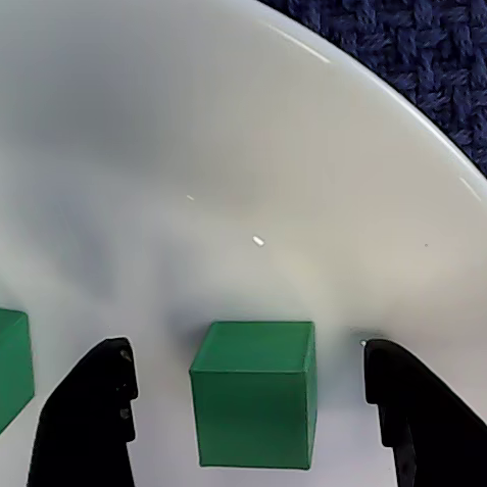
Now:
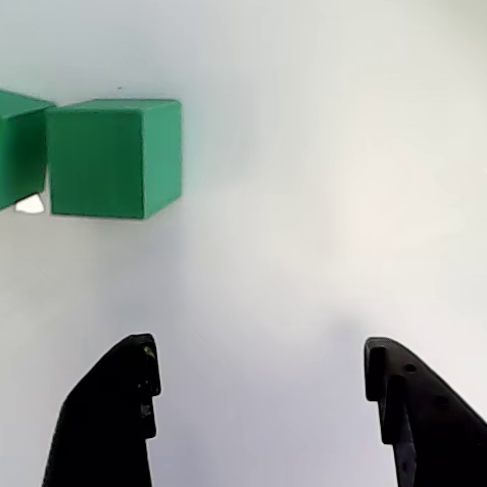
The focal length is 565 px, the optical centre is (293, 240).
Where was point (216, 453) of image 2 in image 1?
out of view
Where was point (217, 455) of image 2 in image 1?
out of view
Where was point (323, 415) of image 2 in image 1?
out of view
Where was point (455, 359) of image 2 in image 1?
out of view
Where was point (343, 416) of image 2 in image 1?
out of view
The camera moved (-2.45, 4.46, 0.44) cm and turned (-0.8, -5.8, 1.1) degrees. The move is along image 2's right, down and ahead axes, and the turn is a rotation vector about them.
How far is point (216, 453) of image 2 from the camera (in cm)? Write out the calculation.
Match in image 1: out of view, so can't triangulate
Estimated depth ≈ 15.6 cm
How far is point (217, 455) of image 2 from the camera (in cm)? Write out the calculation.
Match in image 1: out of view, so can't triangulate
Estimated depth ≈ 15.6 cm
